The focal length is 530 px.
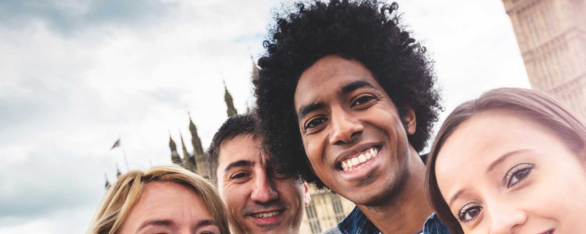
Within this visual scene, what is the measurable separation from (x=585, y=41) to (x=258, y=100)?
42.3 meters

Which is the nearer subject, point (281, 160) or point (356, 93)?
point (356, 93)

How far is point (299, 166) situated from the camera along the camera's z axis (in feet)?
10.5

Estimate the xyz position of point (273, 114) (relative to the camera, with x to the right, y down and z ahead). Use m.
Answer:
(-0.12, -0.02, 3.25)

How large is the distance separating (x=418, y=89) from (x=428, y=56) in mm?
349

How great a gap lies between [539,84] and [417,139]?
4106 cm

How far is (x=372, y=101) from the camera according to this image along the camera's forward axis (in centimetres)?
248

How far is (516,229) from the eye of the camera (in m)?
1.31

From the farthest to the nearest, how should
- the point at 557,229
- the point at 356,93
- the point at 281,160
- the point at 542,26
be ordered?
1. the point at 542,26
2. the point at 281,160
3. the point at 356,93
4. the point at 557,229

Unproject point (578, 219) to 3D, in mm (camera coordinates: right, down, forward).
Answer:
(710, 255, 1263)

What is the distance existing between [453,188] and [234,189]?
166 cm

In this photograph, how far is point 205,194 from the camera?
2193mm

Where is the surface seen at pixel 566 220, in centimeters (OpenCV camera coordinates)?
(68, 26, 126)

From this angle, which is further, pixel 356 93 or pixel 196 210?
pixel 356 93

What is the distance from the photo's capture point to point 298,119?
2.64 metres

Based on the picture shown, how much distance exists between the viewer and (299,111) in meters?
2.62

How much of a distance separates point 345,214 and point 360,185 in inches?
1237

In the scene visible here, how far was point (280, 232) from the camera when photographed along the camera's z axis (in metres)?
2.76

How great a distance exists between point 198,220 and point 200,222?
1 centimetres

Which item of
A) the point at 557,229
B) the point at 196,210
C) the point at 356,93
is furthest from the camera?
the point at 356,93

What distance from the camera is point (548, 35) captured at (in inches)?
1553

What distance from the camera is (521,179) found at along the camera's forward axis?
1347 millimetres

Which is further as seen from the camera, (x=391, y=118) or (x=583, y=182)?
(x=391, y=118)
